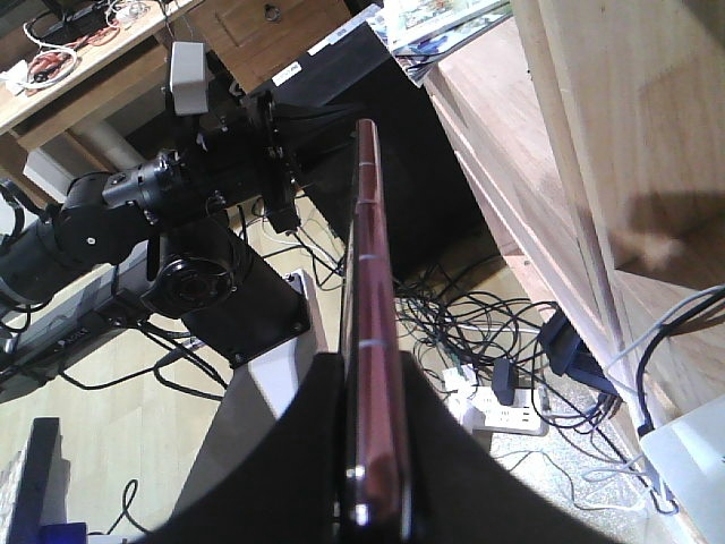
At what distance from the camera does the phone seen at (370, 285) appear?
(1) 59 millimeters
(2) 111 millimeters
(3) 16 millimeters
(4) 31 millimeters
(2) 111 millimeters
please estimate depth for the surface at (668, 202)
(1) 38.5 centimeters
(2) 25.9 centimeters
(1) 38.5 centimeters
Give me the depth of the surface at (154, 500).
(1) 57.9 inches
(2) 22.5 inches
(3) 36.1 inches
(1) 57.9 inches
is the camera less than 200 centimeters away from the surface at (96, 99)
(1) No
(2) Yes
(2) Yes
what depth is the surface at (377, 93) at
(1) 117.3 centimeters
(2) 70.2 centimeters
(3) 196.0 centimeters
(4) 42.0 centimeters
(1) 117.3 centimeters
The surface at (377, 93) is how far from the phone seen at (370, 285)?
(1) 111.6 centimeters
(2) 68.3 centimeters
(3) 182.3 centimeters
(1) 111.6 centimeters
